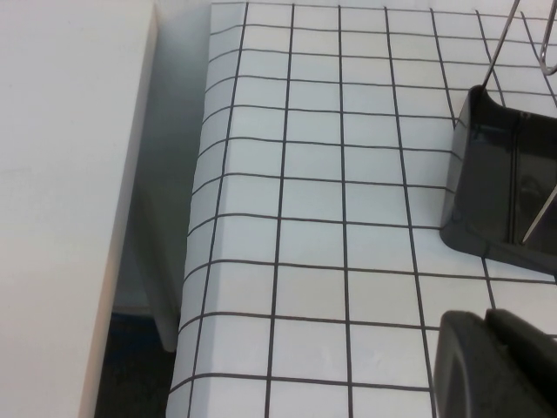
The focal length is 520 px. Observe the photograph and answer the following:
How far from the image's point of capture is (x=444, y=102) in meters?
0.52

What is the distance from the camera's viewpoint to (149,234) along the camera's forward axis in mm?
958

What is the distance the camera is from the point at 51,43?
0.59 m

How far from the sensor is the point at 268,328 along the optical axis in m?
0.36

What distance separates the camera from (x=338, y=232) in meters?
0.42

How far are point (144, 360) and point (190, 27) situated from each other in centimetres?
88.2

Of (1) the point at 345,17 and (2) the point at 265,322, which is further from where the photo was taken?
(1) the point at 345,17

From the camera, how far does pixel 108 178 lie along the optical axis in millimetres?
465

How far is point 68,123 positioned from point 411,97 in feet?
1.10

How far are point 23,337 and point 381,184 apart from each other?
0.986 feet

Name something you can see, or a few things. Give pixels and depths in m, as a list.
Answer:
- rack (499, 191): 0.447 m
- white board (60, 174): 0.466 m

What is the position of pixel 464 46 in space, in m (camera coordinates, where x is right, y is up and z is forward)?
(0.206, 0.185, 0.579)

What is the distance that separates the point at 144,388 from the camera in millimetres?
1243

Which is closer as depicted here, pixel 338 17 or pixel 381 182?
pixel 381 182

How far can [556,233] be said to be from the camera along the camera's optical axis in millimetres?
418

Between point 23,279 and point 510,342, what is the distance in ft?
1.25

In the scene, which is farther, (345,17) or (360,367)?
(345,17)

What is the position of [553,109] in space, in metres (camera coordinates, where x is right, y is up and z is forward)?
(0.269, 0.103, 0.512)
